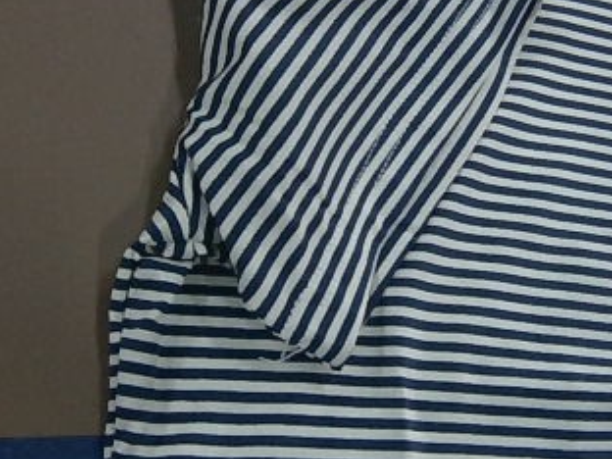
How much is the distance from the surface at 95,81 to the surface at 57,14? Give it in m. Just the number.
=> 0.024
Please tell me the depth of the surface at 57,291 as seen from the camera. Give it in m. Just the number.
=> 0.263
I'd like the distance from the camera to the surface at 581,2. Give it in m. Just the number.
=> 0.349
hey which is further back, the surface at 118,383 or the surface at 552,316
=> surface at 552,316
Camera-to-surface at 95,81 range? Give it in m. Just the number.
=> 0.283
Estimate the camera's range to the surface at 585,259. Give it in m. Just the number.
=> 0.315
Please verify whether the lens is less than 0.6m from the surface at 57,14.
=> yes
